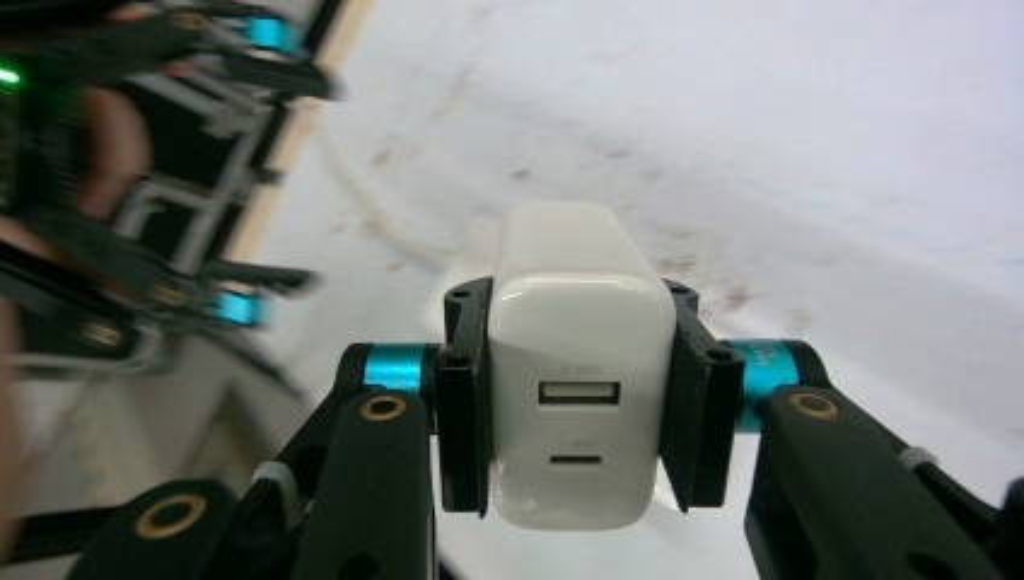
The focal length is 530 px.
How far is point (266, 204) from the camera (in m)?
0.582
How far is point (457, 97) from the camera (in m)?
0.442
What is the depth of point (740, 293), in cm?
28.8
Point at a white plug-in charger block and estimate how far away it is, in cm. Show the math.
Pixel: (580, 320)
Endpoints: (491, 364), (667, 364)
Size in pixels = 667 − 491 = 176 px
Actual size ≈ 2.9 cm
Distance = focal length × actual size / size in pixels = 530 × 2.9 / 176 = 8.7 cm
